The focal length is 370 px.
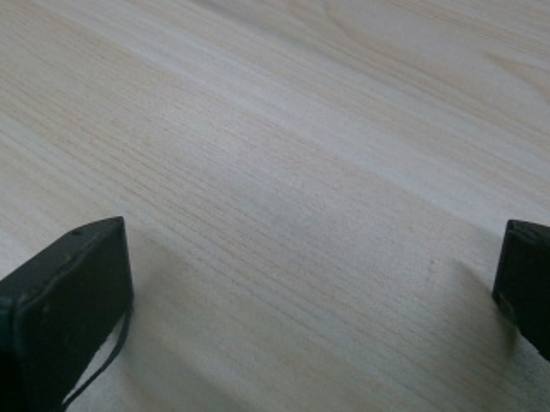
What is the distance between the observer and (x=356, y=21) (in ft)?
0.48

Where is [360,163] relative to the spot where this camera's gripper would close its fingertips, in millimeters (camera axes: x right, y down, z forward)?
(17, -20, 4)

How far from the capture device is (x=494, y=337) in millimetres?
94

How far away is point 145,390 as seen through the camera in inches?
3.51

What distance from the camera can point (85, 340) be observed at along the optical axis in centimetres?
6.7

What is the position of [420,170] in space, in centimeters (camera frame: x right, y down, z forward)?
(4.5, -1.1, 11.5)

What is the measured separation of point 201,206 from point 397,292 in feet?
0.20

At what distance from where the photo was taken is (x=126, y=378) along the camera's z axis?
0.09m

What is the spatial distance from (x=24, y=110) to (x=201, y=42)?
0.218 ft

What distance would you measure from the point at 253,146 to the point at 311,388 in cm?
7.2

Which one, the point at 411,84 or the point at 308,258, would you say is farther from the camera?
the point at 411,84

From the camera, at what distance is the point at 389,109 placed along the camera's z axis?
127 millimetres

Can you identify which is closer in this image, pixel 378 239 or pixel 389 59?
pixel 378 239

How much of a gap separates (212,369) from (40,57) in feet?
0.42

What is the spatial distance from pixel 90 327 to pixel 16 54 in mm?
124

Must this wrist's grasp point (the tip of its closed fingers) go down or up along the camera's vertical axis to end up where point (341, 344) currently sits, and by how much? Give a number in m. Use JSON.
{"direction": "down", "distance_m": 0.028}

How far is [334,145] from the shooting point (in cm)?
12.0

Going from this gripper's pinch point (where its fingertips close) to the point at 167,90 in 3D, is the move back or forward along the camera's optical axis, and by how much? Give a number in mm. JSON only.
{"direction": "forward", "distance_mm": 19}

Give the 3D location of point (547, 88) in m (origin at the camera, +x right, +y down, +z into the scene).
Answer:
(0.096, -0.042, 0.130)

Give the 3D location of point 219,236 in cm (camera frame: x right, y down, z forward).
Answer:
(-1.6, 0.9, 10.6)

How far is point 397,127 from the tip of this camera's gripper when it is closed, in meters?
0.05

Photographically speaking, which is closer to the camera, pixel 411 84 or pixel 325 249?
pixel 325 249

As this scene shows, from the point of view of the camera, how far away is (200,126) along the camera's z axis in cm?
12.4

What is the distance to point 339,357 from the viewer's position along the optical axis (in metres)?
0.09

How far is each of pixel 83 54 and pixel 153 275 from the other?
0.09m
